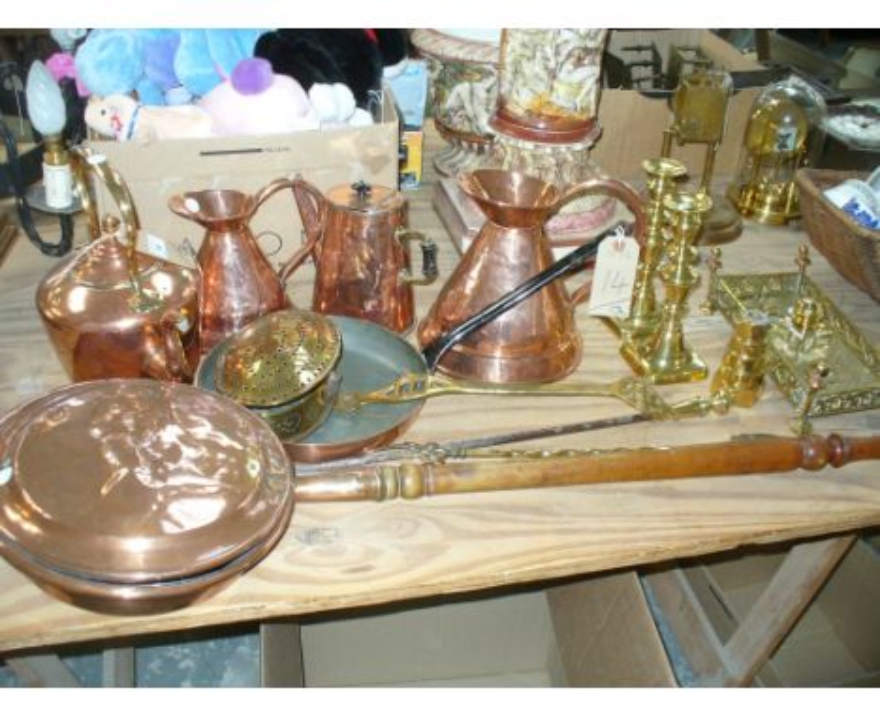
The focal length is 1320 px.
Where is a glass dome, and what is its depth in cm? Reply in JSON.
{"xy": [777, 151], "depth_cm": 218.4}
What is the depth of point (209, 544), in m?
1.362
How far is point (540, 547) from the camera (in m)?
1.520
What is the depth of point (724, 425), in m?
1.704
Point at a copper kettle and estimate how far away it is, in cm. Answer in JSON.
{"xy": [119, 297], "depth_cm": 155.7}
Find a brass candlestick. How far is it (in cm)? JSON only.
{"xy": [675, 305], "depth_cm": 171.2}
